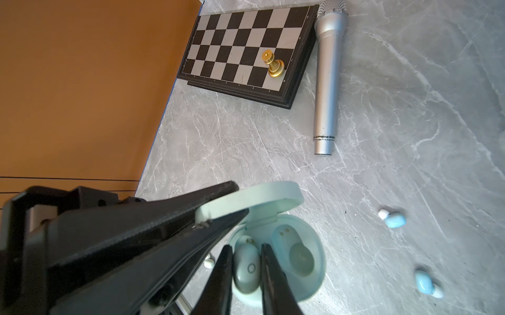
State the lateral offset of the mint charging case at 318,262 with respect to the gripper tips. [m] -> right 0.037 m
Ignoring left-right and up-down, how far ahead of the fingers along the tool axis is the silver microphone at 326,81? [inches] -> approximately 8.8 in
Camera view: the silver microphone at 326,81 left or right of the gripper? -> right
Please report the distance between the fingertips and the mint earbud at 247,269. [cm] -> approximately 0.8 cm
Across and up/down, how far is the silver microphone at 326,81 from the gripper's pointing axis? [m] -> right 0.126 m, up 0.056 m
